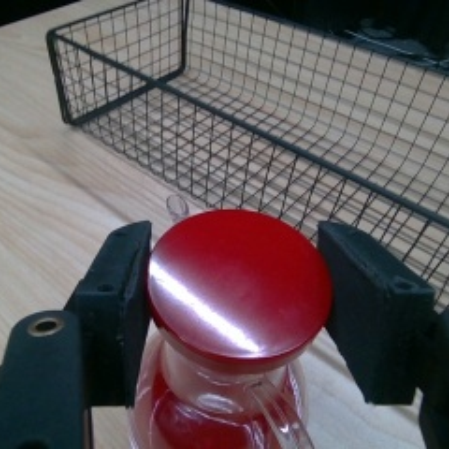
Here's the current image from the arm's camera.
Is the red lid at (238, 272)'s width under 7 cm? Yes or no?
Yes
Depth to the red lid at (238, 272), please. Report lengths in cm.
8.1
